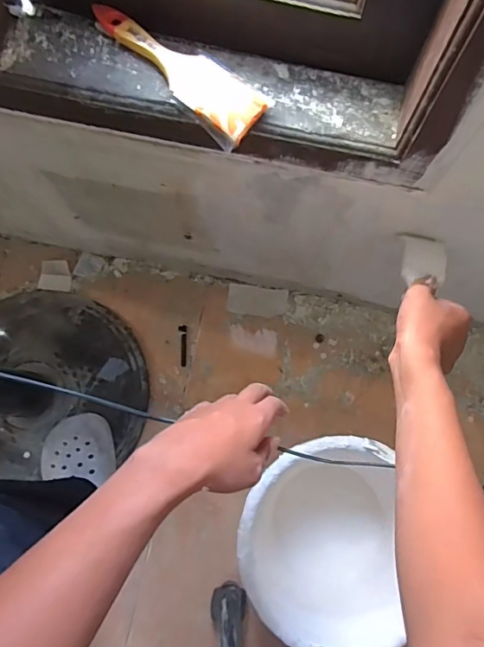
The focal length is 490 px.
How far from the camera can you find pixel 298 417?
0.89m

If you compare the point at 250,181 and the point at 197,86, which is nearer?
the point at 197,86

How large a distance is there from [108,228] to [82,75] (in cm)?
37.4

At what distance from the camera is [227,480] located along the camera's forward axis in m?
0.39

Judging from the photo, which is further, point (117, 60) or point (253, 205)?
point (253, 205)

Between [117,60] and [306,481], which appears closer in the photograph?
[117,60]

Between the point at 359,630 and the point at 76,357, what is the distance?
635 mm

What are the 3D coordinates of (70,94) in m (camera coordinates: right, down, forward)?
(-0.162, -0.218, 0.474)

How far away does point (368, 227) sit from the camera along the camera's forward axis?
0.59m

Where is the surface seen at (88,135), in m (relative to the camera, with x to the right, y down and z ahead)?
(-0.166, -0.206, 0.543)

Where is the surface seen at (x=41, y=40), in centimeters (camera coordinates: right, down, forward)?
(-19.0, -27.1, 47.7)

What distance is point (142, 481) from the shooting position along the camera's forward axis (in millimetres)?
362

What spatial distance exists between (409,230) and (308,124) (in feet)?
0.66

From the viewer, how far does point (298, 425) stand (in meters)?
0.89

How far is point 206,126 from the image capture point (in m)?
0.45

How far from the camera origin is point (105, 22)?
18.69 inches

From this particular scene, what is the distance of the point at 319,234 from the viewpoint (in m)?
0.65

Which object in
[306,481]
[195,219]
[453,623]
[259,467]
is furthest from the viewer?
[306,481]

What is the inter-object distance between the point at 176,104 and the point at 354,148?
0.563ft

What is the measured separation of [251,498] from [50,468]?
0.35 meters

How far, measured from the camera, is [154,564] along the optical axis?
85.9 centimetres

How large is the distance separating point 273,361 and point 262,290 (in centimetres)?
13.7

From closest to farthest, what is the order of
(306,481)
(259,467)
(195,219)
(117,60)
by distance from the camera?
(259,467) < (117,60) < (195,219) < (306,481)
